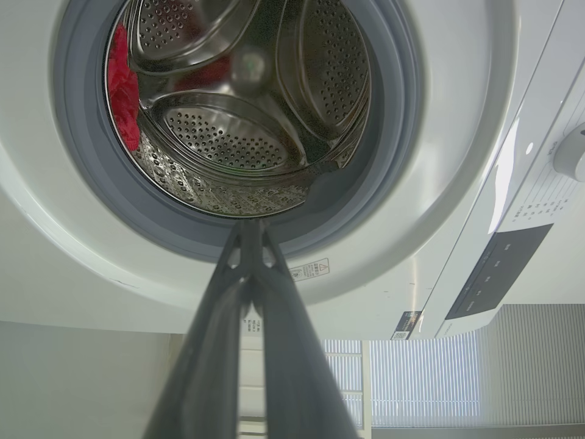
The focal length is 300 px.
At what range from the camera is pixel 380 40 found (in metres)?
0.251

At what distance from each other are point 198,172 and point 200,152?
0.051 m

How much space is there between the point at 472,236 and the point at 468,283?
81 mm

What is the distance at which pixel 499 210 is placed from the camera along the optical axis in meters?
0.345

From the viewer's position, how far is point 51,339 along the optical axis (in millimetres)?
652

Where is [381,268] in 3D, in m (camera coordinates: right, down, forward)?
(0.106, 0.059, 0.381)

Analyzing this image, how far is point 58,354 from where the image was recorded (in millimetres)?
675

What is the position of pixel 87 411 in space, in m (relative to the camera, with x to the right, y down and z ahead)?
(-0.589, 0.559, 0.796)

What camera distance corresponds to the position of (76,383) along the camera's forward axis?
749 millimetres

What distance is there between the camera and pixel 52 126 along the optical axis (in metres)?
0.267

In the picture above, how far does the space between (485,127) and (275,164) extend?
510mm

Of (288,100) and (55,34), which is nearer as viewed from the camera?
(55,34)

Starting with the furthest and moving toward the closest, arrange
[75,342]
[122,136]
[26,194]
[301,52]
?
[75,342], [301,52], [122,136], [26,194]

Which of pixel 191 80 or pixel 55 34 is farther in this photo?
pixel 191 80

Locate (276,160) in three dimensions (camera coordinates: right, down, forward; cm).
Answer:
(-4.2, -14.5, 74.1)

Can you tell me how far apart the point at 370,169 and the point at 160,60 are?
52.0 cm

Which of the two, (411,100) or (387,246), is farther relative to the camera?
(387,246)

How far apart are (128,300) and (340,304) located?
28.4 centimetres

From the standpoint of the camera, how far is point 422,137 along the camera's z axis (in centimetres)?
30.4

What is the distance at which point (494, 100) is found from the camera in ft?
0.904

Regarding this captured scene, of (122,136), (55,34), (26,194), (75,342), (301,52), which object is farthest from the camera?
(75,342)

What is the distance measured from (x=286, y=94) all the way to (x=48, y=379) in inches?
33.88

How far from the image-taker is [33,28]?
0.220 metres
